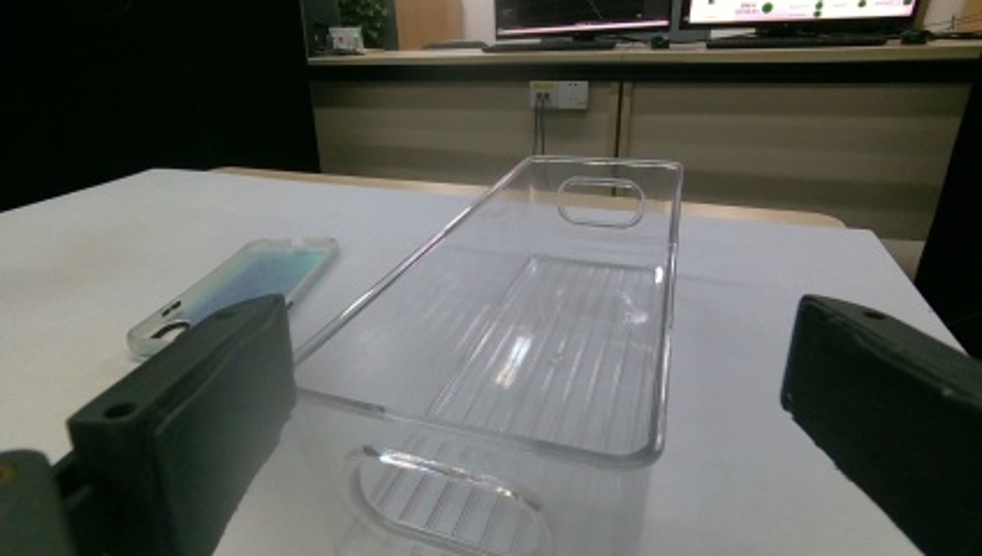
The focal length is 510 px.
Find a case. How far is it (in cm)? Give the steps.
Location: (237, 288)
Opposite edges: (135, 324), (336, 249)
Apparent size = sqrt((336 - 135)^2 + (324 - 249)^2) = 215 px
Physical size ≈ 13.7 cm
Distance from the camera = focal length * physical size / apparent size = 510 * 13.7 / 215 = 32.5 cm
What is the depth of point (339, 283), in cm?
34.4
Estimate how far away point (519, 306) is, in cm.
30.5
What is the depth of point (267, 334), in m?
0.082
